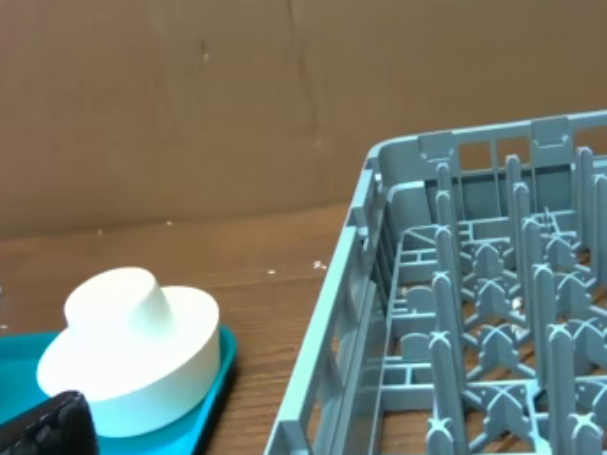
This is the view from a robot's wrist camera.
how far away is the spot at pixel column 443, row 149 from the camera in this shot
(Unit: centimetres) around 48.9 cm
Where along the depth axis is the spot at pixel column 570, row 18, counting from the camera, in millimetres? around 513 mm
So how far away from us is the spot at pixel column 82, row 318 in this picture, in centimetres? around 36.6 cm
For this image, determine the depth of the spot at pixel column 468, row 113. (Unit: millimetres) around 578 mm
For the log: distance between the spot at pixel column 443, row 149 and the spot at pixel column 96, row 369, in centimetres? around 31.8 cm
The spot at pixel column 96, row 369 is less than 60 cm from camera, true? yes
